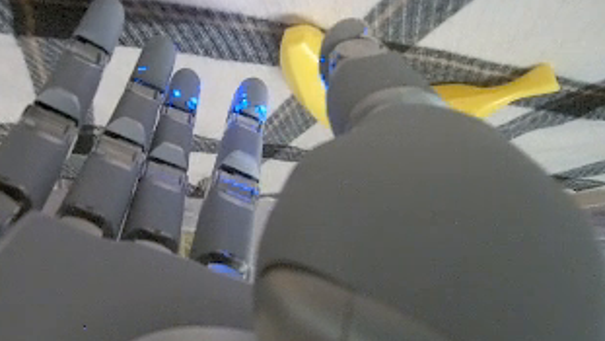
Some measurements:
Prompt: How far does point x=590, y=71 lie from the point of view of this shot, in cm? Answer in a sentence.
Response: Measured from the camera, point x=590, y=71 is 29.9cm away.

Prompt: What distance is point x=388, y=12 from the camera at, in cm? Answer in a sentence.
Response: From where the picture was taken, point x=388, y=12 is about 21.7cm away.

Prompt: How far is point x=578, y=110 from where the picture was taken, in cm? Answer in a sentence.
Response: From the lens, point x=578, y=110 is about 35.5cm away.

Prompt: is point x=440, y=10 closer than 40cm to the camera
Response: yes

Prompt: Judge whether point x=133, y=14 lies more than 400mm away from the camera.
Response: no

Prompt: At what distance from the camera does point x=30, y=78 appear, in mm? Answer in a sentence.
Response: The z-distance from the camera to point x=30, y=78 is 237mm.

